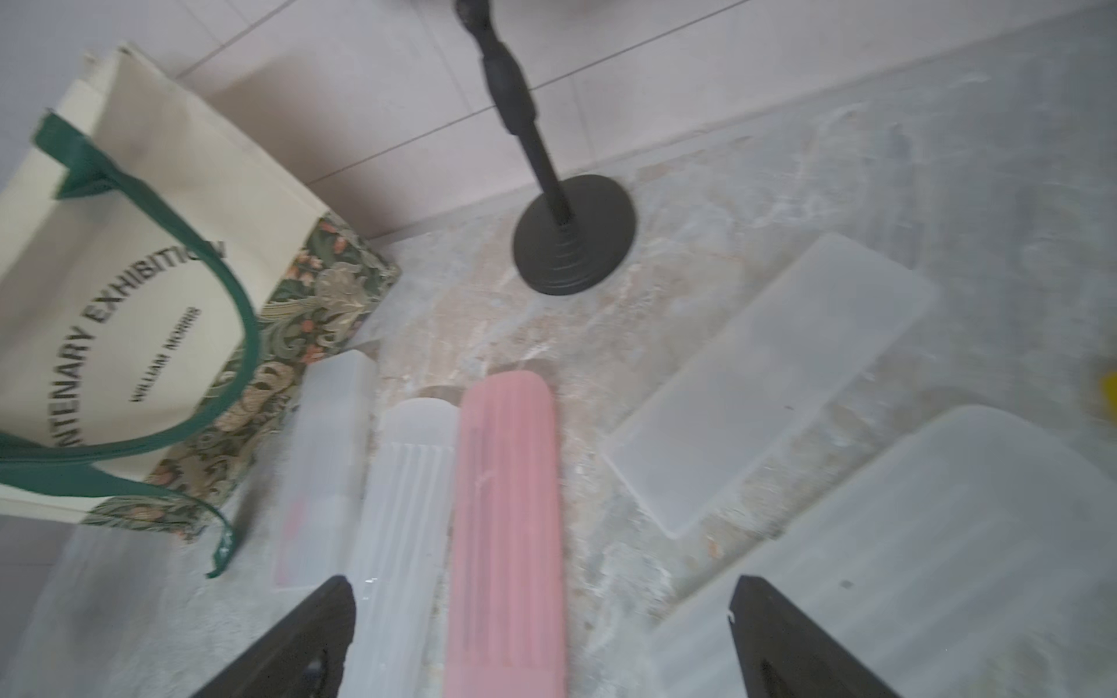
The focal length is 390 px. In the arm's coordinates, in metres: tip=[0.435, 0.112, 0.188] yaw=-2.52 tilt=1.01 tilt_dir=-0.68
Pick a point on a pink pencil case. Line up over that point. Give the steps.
Pink pencil case: pixel (507, 513)
Going straight down, the gripper lands at: (659, 588)
Error right in the picture ≈ -0.097 m
Error up in the picture ≈ 0.042 m
Picture right, in the arm's axes = (cos(yaw), sin(yaw)) = (cos(-2.52), sin(-2.52)) = (-0.813, -0.582)
Picture up, in the arm's axes = (-sin(yaw), cos(yaw)) = (0.582, -0.813)
Move = error right × picture right + error up × picture up = -0.097 × (-0.813, -0.582) + 0.042 × (0.582, -0.813) = (0.103, 0.022) m
New position = tip + move = (0.435, 0.112) + (0.103, 0.022) = (0.538, 0.134) m
Length of the move = √(0.103² + 0.022²) = 0.105 m
Lined up to begin with (within 0.02 m)? 0.105 ≥ 0.02, so no
